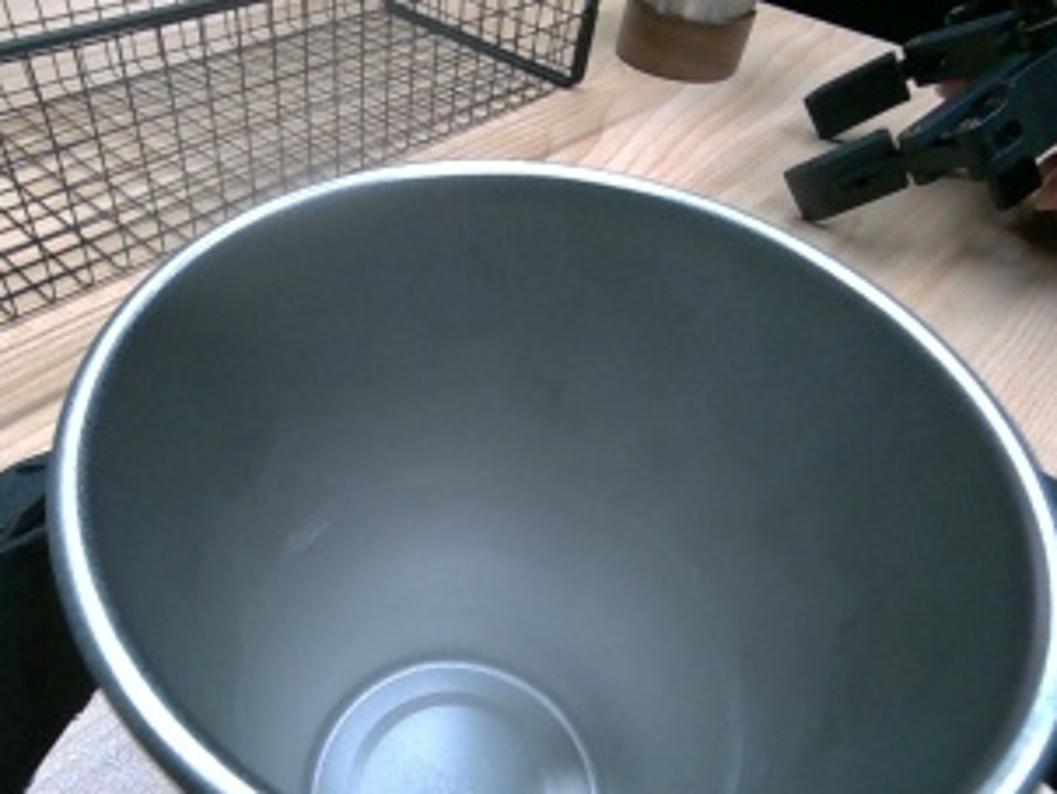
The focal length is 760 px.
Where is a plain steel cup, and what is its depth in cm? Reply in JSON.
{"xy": [561, 550], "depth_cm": 13.1}
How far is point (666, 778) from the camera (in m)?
0.112
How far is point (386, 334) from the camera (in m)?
0.107
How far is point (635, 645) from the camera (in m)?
0.127
